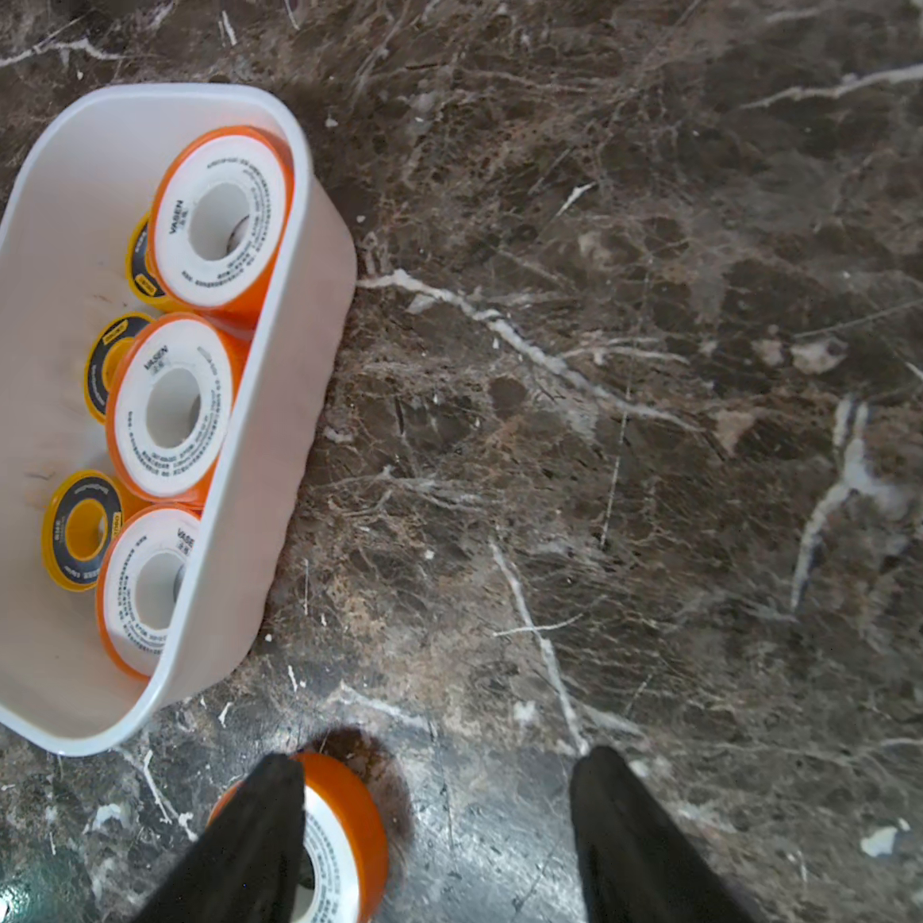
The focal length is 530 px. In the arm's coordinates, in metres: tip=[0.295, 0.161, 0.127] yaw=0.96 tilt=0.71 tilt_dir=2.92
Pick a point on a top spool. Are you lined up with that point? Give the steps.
Top spool: at (225, 190)
Spot straight below the gripper: (535, 673)
Gap right in the picture ≈ -0.115 m
Gap up in the picture ≈ 0.181 m
Picture right, in the arm's axes = (cos(yaw), sin(yaw)) = (cos(0.96), sin(0.96)) = (0.574, 0.819)
Picture up, in the arm's axes = (-sin(yaw), cos(yaw)) = (-0.819, 0.574)
Move = gap right × picture right + gap up × picture up = -0.115 × (0.574, 0.819) + 0.181 × (-0.819, 0.574) = (-0.214, 0.010) m
Goal = tip + move = (0.295, 0.161) + (-0.214, 0.010) = (0.081, 0.171) m
Length of the move = √((-0.214)² + 0.010²) = 0.214 m
Lined up (within 0.02 m)? 0.214 ≥ 0.02, so no
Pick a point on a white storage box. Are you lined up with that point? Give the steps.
White storage box: at (3, 632)
Spot straight below the gripper: (535, 673)
Gap right in the picture ≈ -0.237 m
Gap up in the picture ≈ 0.010 m
Picture right, in the arm's axes = (cos(yaw), sin(yaw)) = (cos(0.96), sin(0.96)) = (0.574, 0.819)
Picture up, in the arm's axes = (-sin(yaw), cos(yaw)) = (-0.819, 0.574)
Move = gap right × picture right + gap up × picture up = -0.237 × (0.574, 0.819) + 0.010 × (-0.819, 0.574) = (-0.144, -0.188) m
Goal = tip + move = (0.295, 0.161) + (-0.144, -0.188) = (0.151, -0.027) m
Length of the move = √((-0.144)² + (-0.188)²) = 0.237 m
Lined up (within 0.02 m)? 0.237 ≥ 0.02, so no
